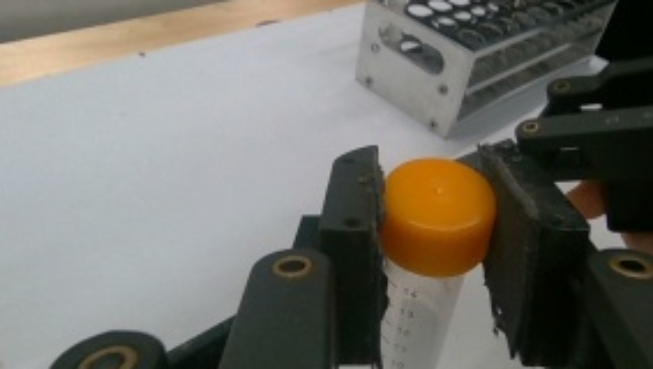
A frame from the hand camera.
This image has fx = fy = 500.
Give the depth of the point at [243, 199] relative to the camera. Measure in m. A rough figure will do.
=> 0.31 metres.
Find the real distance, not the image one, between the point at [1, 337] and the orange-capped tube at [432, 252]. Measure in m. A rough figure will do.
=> 0.22 metres.
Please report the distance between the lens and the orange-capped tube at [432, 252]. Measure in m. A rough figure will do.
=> 0.09 metres.
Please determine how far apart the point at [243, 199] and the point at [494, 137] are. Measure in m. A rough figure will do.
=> 0.20 metres.
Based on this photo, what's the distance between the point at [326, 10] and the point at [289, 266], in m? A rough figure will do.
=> 0.54 metres.
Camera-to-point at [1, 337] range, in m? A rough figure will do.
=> 0.23 metres.
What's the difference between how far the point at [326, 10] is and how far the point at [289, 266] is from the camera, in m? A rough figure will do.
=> 0.49 metres.
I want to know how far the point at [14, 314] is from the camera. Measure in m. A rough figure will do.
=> 0.24 metres.
